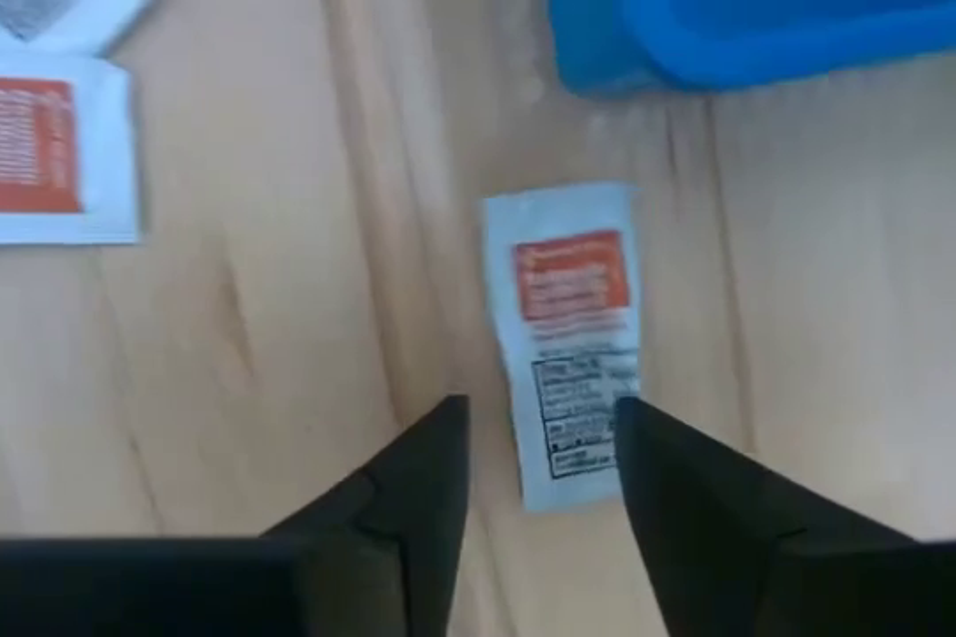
Question: Does the blue bin at column 636, row 45 come after or before the image centre in a right-to-left scan?
Options: before | after
Answer: before

Question: For someone standing in front of the camera and facing it, is the blue bin at column 636, row 45 to their left or right?
Options: right | left
Answer: left

